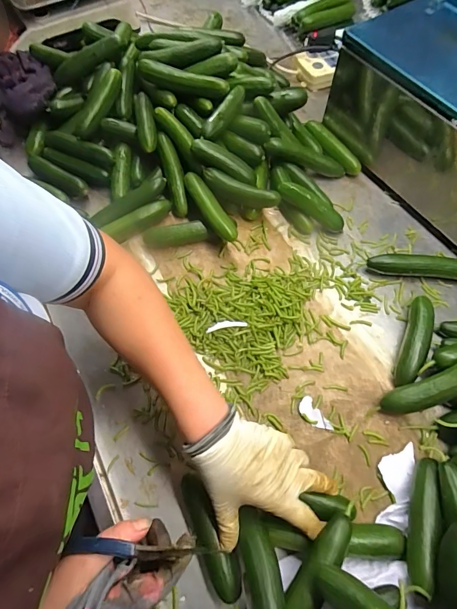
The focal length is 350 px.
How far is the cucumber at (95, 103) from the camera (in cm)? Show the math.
Edges: (117, 69), (80, 137)
Physical size ≈ 13.1 cm
Size in the image = √((117 - 80)² + (137 - 69)²) = 77 px
Depth = focal length · physical size / size in the image = 350 · 13.1 / 77 = 59.5 cm
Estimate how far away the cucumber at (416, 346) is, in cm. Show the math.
Edges: (424, 295), (402, 386)
Physical size ≈ 12.4 cm
Size in the image = √((424 - 402)² + (386 - 295)²) = 94 px
Depth = focal length · physical size / size in the image = 350 · 12.4 / 94 = 46.2 cm
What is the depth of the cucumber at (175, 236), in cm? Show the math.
Edges: (143, 239), (207, 230)
Physical size ≈ 10.1 cm
Size in the image = √((207 - 143)² + (239 - 230)²) = 65 px
Depth = focal length · physical size / size in the image = 350 · 10.1 / 65 = 54.4 cm
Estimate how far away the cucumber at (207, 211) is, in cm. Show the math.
Edges: (184, 175), (234, 241)
Physical size ≈ 12.6 cm
Size in the image = √((234 - 184)² + (241 - 175)²) = 83 px
Depth = focal length · physical size / size in the image = 350 · 12.6 / 83 = 53.1 cm
